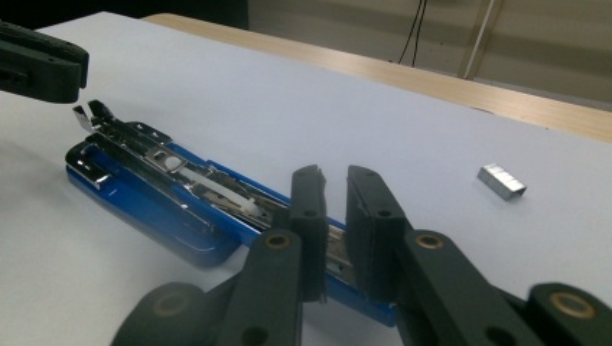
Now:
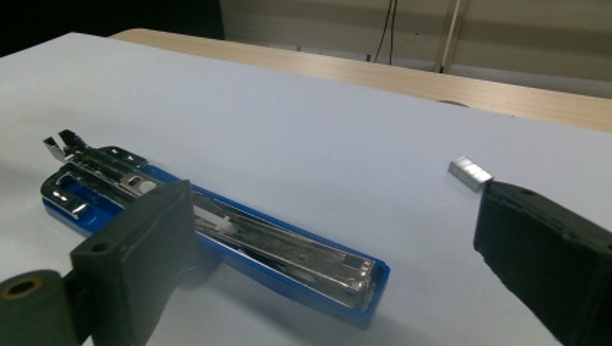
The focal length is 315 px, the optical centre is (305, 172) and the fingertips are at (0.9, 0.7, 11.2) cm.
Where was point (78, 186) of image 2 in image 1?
[102, 157]
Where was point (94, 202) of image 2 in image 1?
[116, 174]
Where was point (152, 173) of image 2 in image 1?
[175, 150]
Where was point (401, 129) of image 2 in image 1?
[430, 131]
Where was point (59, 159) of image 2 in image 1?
[86, 128]
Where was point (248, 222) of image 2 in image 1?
[273, 205]
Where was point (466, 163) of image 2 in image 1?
[497, 170]
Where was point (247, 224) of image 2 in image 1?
[272, 207]
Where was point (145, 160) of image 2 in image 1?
[169, 138]
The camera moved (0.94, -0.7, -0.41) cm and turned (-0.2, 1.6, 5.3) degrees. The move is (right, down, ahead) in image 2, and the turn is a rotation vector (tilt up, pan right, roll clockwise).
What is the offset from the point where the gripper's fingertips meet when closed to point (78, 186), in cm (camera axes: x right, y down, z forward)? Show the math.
In image 1: (102, 157)
Lens distortion: small
Without the rotation = (102, 157) rotated by (0.2, -1.6, -5.3) degrees = (89, 175)
Disparity in x = 89 - 78 = 11 px
Pixels from centre = 89 - 305 = -216 px
Depth = (focal length * move right - pixels from centre * move ahead) / disparity = (315 * 0.94 - (-216) * (-0.41)) / 11 = (296.1 - 88.56) / 11 = 207.54 / 11 = 18.9 cm
Right of the camera: about -13.8 cm
Down from the camera: about 0.9 cm
From the fingertips = (right, down, depth) - fingertips = (-13.8, 0.9, 18.9) - (0.9, 0.7, 11.2) = (-14.7, 0.2, 7.7) cm
Between the fingers? no
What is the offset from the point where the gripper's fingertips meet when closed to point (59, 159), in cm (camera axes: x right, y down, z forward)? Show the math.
In image 1: (86, 128)
Lens distortion: small
Without the rotation = (86, 128) rotated by (0.2, -1.6, -5.3) degrees = (69, 147)
Disparity in y = 147 - 159 = -12 px
Pixels from centre = 147 - 172 = -25 px
Depth = (focal length * move down - pixels from centre * move ahead) / disparity = (315 * (-0.7) - (-25) * (-0.41)) / (-12) = (-220.5 - 10.25) / (-12) = -230.75 / (-12) = 19.2 cm
Right of the camera: about -15.2 cm
Down from the camera: about -0.8 cm
From the fingertips = (right, down, depth) - fingertips = (-15.2, -0.8, 19.2) - (0.9, 0.7, 11.2) = (-16.1, -1.5, 8.0) cm
Between the fingers? no
